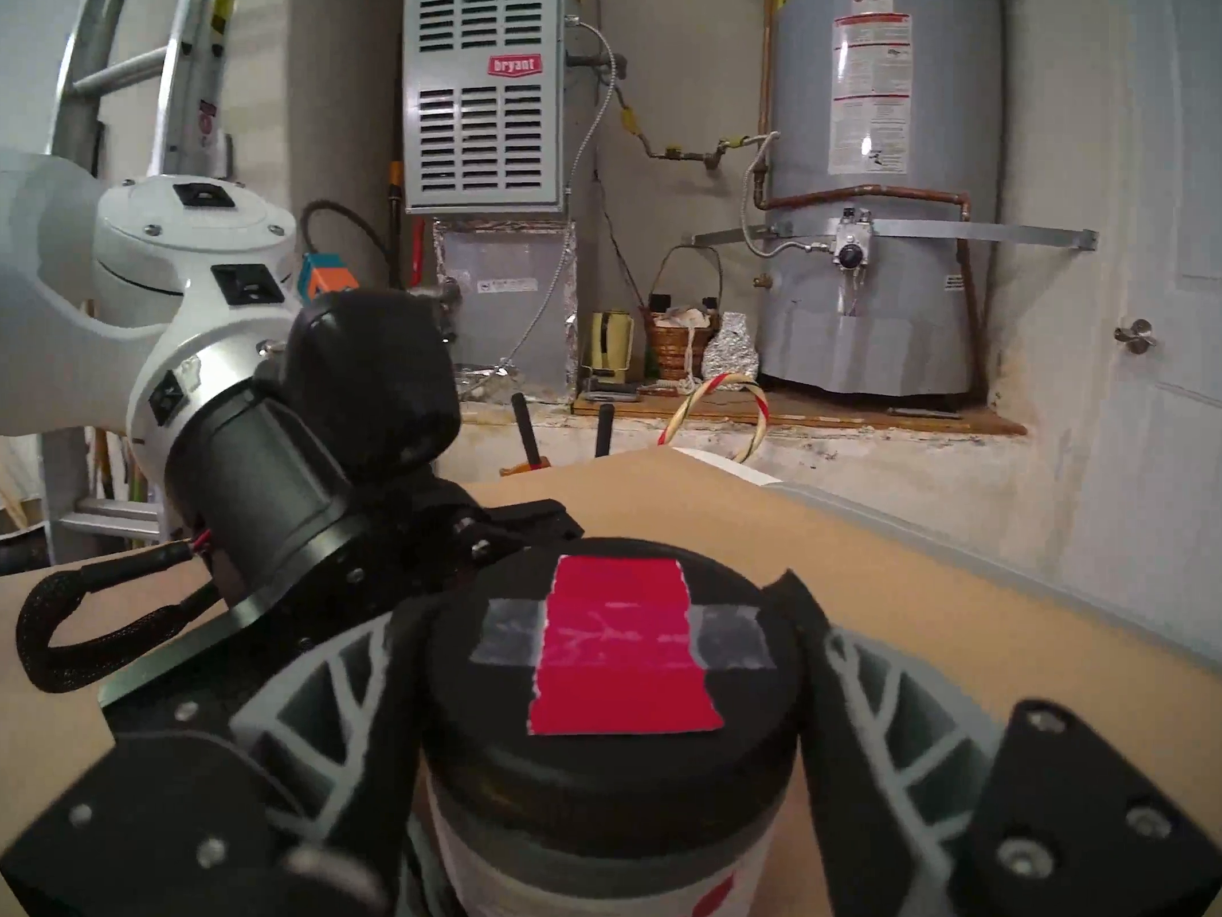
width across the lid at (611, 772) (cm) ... 6
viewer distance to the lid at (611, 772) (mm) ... 73
